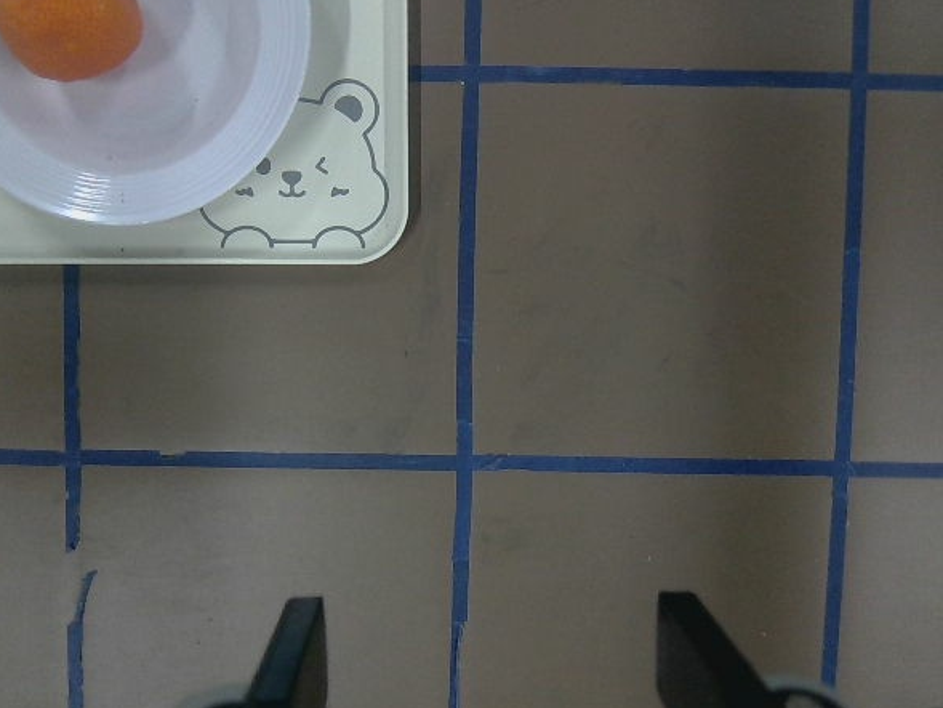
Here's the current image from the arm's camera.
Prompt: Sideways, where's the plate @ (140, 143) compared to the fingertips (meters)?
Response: 0.191 left

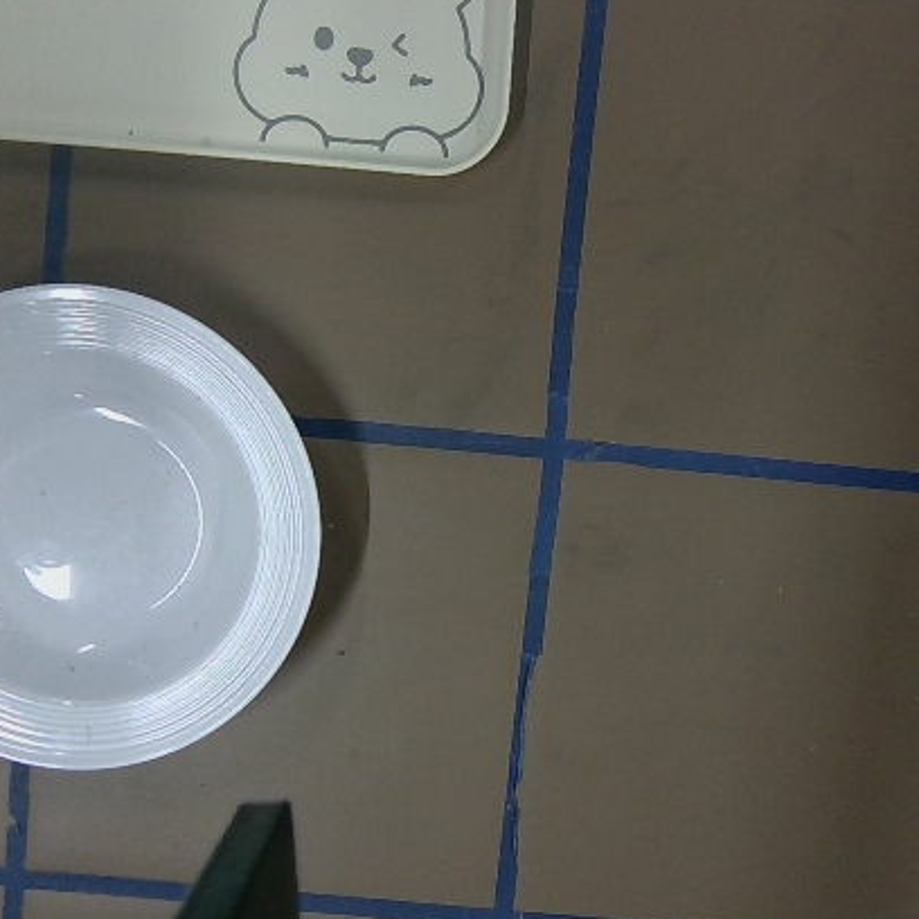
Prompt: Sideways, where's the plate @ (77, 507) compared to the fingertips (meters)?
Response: 0.230 left

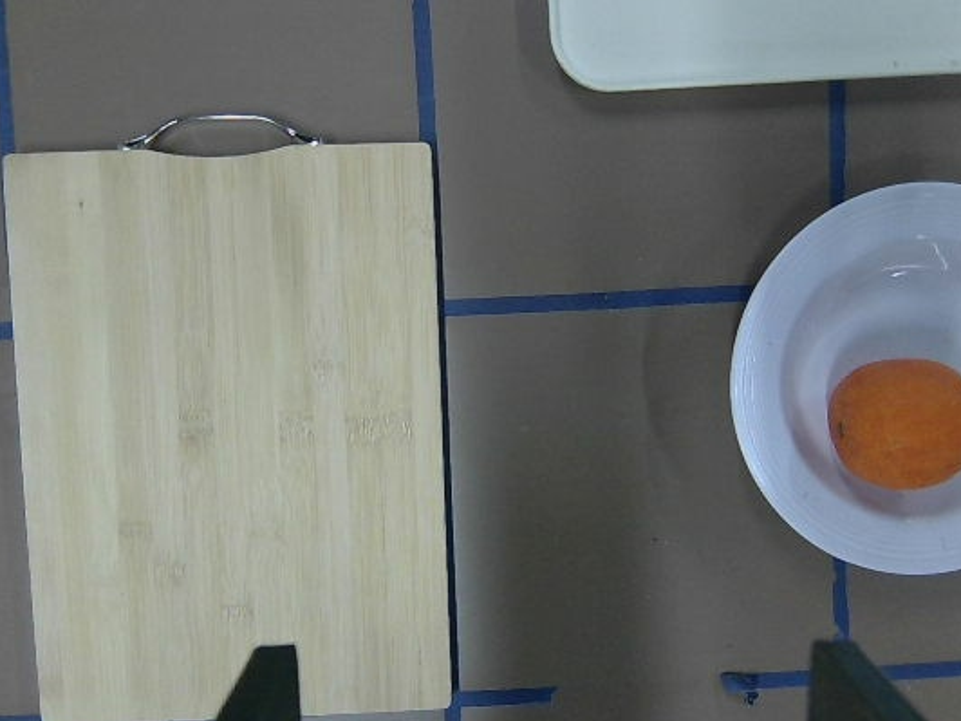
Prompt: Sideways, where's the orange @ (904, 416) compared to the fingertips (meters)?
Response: 0.209 right

